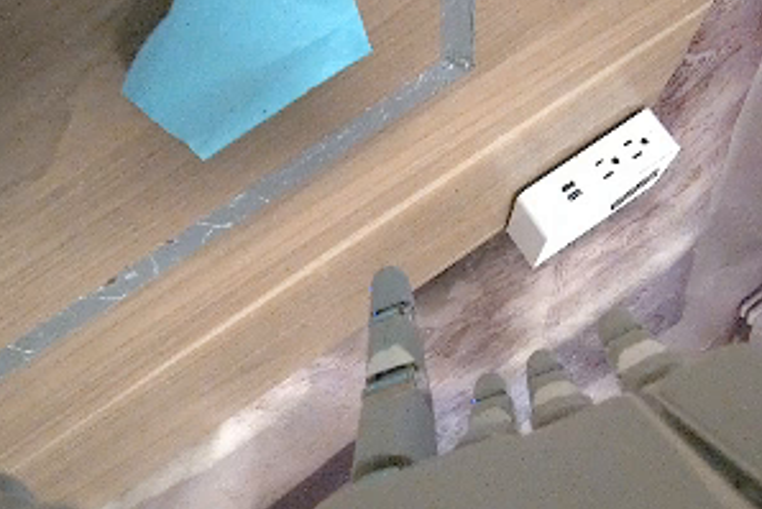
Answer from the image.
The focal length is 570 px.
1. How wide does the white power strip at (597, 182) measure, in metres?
My estimate is 0.058 metres.
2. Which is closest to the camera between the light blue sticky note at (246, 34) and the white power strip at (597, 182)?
The light blue sticky note, it seems.
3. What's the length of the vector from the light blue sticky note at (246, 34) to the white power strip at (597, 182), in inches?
Straight line: 14.6 inches.
